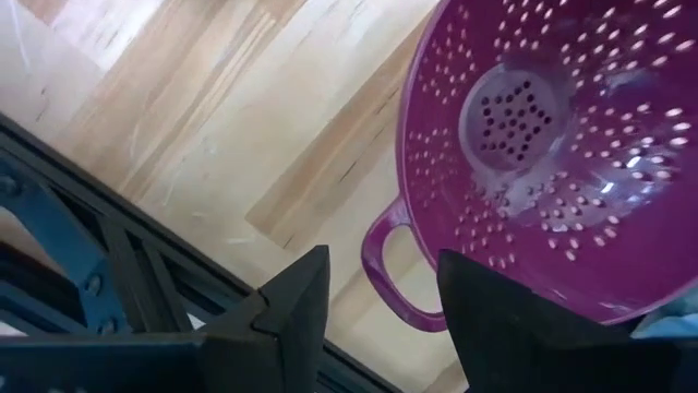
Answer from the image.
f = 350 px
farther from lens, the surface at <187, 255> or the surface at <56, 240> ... the surface at <187, 255>
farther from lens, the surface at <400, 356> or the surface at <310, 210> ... the surface at <400, 356>
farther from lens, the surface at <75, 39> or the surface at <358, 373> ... the surface at <358, 373>
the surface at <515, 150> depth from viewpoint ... 17.6 cm
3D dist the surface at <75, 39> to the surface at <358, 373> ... 22.5 cm
